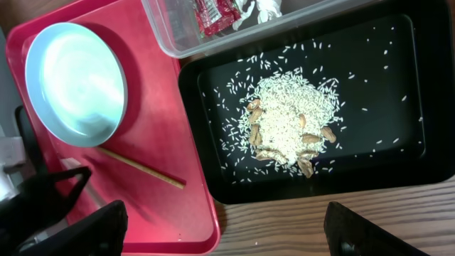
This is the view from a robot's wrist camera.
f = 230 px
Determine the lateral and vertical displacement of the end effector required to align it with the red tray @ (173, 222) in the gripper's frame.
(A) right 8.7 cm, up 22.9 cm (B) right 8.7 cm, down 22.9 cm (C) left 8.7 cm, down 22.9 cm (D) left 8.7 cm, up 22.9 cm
C
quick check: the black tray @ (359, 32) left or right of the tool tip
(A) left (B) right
B
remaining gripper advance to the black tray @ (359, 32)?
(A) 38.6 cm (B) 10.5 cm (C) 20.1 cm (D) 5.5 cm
C
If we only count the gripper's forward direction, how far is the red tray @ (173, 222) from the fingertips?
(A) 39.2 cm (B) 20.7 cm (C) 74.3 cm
B
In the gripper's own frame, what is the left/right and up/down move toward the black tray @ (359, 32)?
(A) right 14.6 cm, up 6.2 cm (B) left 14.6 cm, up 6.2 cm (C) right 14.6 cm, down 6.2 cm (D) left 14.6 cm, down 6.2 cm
A
